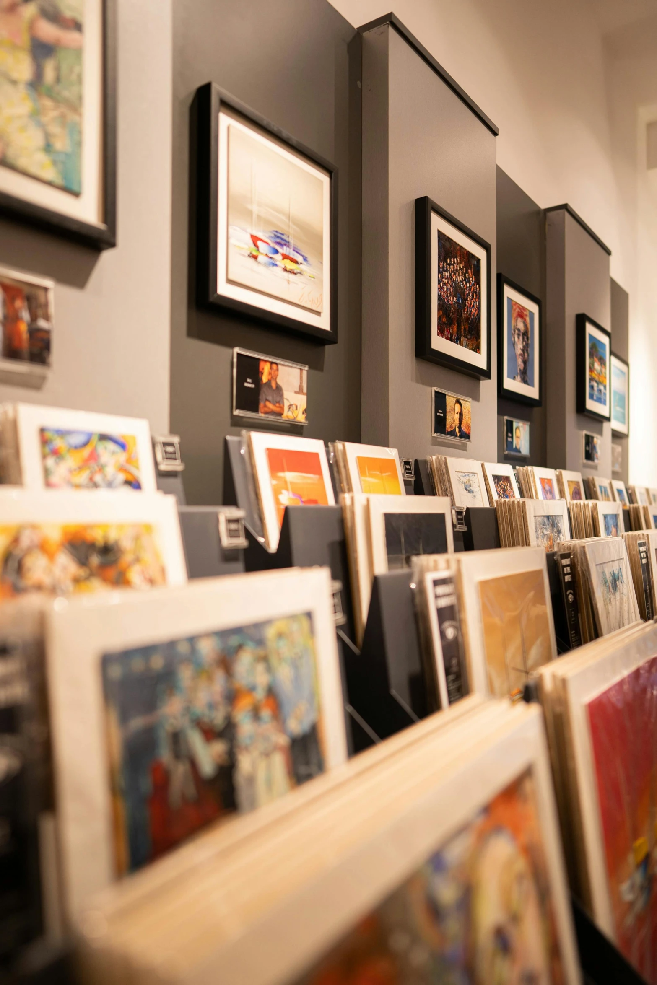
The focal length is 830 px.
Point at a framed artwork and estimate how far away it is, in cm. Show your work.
Location: (187, 713)
Edge pixels: (60, 828), (329, 586)
Span in the image = √((329 - 60)² + (828 - 586)²) = 362 px
True span ≈ 44.0 cm
Depth = focal length · true span / span in the image = 830 · 44.0 / 362 = 100.9 cm
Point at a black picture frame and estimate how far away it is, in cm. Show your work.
Location: (210, 214)
Edge pixels: (208, 84), (283, 330)
Span in the image = √((283 - 208)² + (330 - 84)²) = 257 px
True span ≈ 58.6 cm
Depth = focal length · true span / span in the image = 830 · 58.6 / 257 = 189.3 cm
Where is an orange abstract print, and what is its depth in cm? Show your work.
Location: (295, 479)
Edge pixels: (281, 448), (308, 505)
Span in the image = √((308 - 281)² + (505 - 448)²) = 63 px
True span ≈ 14.3 cm
Depth = focal length · true span / span in the image = 830 · 14.3 / 63 = 188.4 cm
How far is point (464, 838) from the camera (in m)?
0.998
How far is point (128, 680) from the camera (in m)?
0.963
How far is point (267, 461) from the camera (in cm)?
184.0
